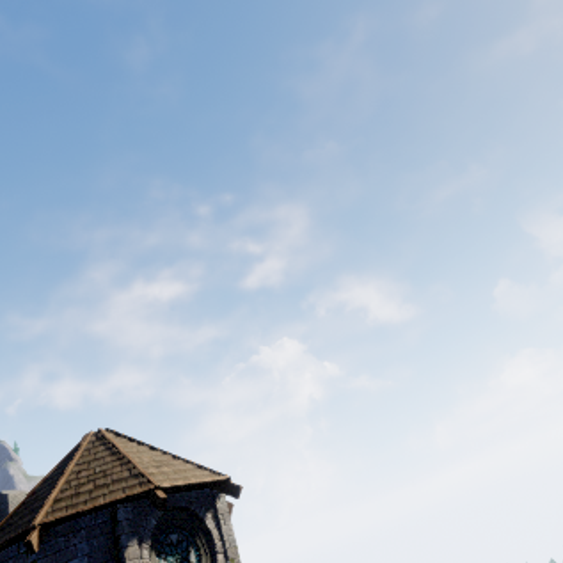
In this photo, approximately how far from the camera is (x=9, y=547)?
13.2 m

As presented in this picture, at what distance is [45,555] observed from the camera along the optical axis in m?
12.8

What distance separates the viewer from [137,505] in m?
13.5

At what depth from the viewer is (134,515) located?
1323cm

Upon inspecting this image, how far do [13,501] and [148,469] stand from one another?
26581 millimetres

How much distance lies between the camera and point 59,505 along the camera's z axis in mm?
13130

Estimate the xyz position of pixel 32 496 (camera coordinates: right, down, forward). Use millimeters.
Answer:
(-5957, 4905, 14661)

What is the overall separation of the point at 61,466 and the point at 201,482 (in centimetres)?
381

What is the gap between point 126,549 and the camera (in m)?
12.8

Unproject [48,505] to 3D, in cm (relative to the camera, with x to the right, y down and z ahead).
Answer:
(-500, 458, 1318)

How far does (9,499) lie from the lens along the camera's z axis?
118 ft

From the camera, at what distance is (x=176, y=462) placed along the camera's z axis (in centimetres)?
1537

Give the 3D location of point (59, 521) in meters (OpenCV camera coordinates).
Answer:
(-4.58, 4.72, 12.71)

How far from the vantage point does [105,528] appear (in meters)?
13.0
